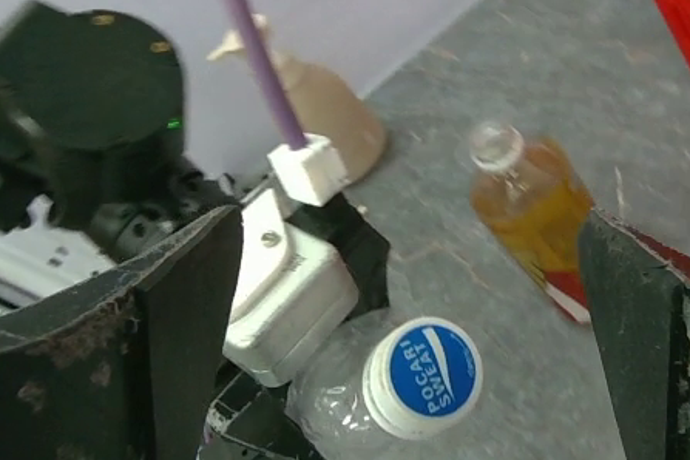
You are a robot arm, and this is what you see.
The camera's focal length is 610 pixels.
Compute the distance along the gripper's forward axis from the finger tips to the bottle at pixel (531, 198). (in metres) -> 0.123 metres
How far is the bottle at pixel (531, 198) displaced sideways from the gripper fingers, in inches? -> right 2.8 inches
